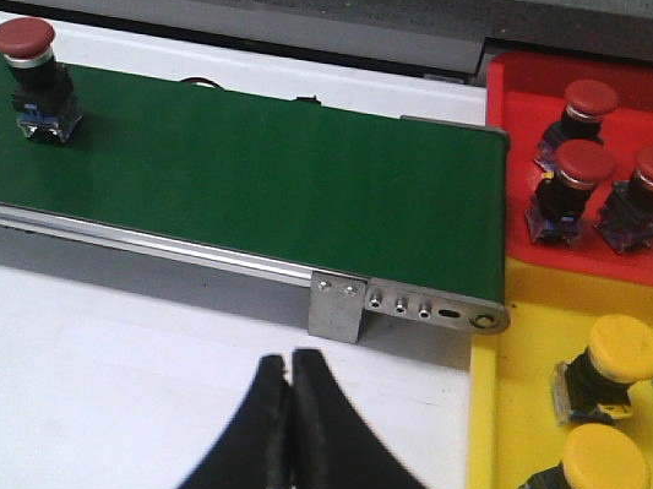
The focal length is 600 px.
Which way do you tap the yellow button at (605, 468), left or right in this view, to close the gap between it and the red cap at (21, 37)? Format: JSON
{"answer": "left"}
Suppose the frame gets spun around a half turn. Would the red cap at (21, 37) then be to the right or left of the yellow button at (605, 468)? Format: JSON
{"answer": "right"}
